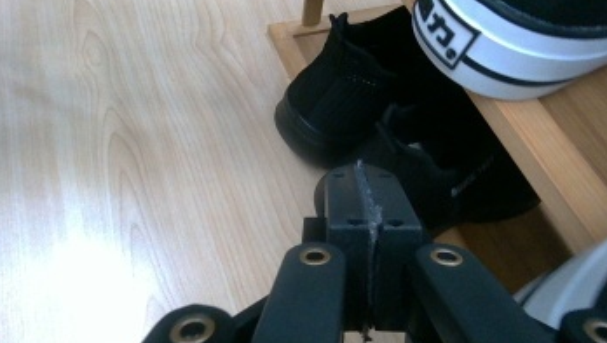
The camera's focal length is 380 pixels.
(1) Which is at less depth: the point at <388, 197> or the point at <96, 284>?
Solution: The point at <388, 197>
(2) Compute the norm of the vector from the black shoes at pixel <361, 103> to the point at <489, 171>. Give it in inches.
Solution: 4.0 in
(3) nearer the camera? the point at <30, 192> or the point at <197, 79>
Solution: The point at <30, 192>
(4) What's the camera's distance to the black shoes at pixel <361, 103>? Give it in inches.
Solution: 10.7 in
